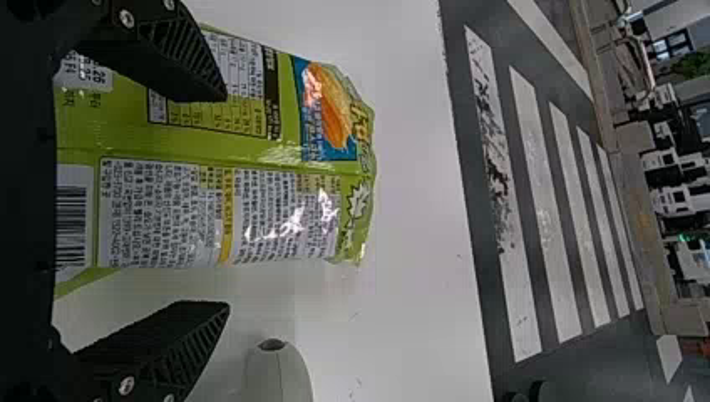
Depth estimate for point (x=357, y=19), please.
(1) 1.3 feet
(2) 0.9 feet
(3) 2.1 feet
-> (1) 1.3 feet
Which is nearer in depth, point (x=620, y=379) or point (x=637, y=297)?
(1) point (x=637, y=297)
(2) point (x=620, y=379)
-> (2) point (x=620, y=379)
Of point (x=653, y=337) and point (x=632, y=108), which one is farther from the camera?
(1) point (x=632, y=108)
(2) point (x=653, y=337)
-> (1) point (x=632, y=108)
How far is point (x=653, y=337) located from point (x=620, y=379)?
(1) 1.0 feet
(2) 3.7 feet
(3) 7.1 feet
(4) 2.0 feet
-> (3) 7.1 feet
Is point (x=504, y=280) or point (x=571, y=119) the nearer one?
(1) point (x=504, y=280)
(2) point (x=571, y=119)
-> (1) point (x=504, y=280)
Taking depth into account, what's the distance between point (x=637, y=297) and point (x=632, y=108)?
(1) 3.7 feet
(2) 6.0 feet
(3) 9.8 feet
-> (3) 9.8 feet
Straight-line distance, point (x=571, y=119) to point (x=504, y=280)?
(1) 10.0 feet
(2) 6.0 feet
(3) 3.6 feet
-> (1) 10.0 feet
